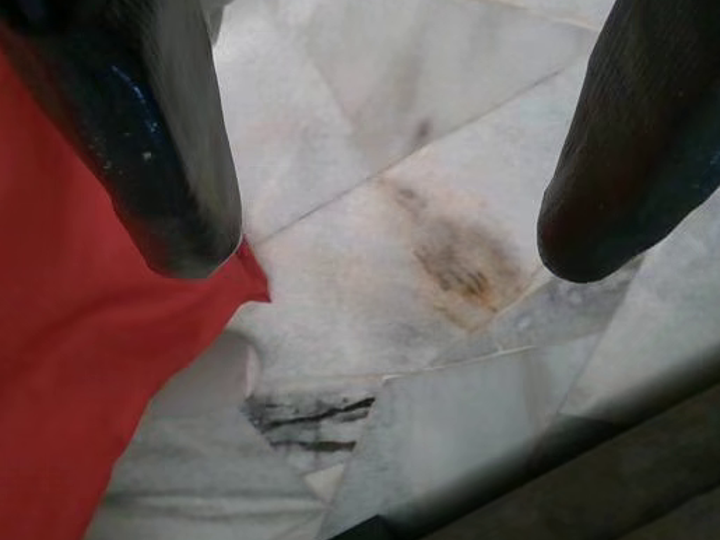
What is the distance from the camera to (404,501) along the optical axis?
86.8cm

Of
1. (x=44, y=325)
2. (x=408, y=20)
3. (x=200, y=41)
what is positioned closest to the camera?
(x=200, y=41)

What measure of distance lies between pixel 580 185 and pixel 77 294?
1.329ft

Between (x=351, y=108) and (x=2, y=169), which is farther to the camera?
(x=351, y=108)

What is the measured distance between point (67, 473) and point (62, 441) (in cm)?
2.2

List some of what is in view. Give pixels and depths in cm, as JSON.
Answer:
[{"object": "rusty brown stain", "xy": [460, 263], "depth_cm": 70.0}]

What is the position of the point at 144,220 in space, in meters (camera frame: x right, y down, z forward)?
(-0.028, -0.006, 0.071)

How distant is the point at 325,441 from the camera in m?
0.784

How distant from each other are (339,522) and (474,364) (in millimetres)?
336

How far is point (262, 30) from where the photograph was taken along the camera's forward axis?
53.9 centimetres

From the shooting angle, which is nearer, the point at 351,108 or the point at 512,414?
the point at 351,108

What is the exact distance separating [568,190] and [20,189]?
40.1 cm

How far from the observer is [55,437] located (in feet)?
1.166

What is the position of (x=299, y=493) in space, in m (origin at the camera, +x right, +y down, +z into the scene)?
(-0.090, 0.332, 0.820)

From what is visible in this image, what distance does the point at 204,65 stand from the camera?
7.6cm

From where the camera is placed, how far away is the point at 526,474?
0.892m

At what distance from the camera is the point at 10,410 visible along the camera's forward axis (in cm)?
32.8

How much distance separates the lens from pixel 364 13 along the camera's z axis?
0.552m
